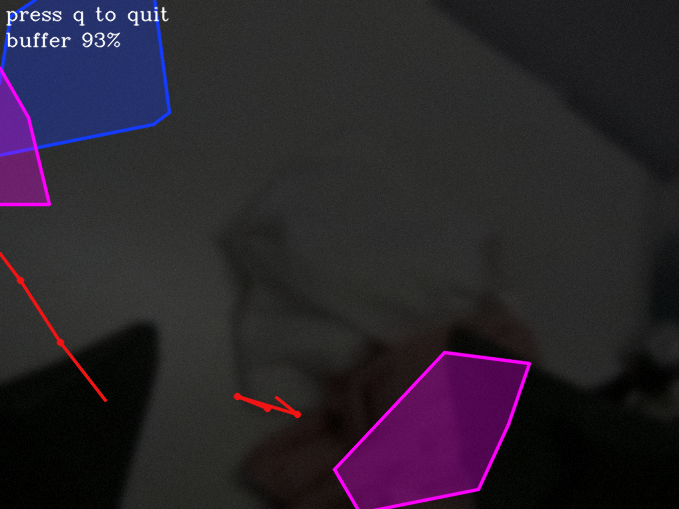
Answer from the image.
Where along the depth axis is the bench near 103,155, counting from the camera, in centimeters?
36.5 centimetres
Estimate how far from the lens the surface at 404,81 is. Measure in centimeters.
54.3 centimetres
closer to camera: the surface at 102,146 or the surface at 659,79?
The surface at 102,146
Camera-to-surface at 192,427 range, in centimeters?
35.2 centimetres
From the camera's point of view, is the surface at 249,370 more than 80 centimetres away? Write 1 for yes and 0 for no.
0
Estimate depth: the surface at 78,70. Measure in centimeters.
36.9 centimetres
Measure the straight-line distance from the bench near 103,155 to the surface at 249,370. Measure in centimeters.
18.6 centimetres
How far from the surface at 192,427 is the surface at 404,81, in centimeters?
39.2 centimetres
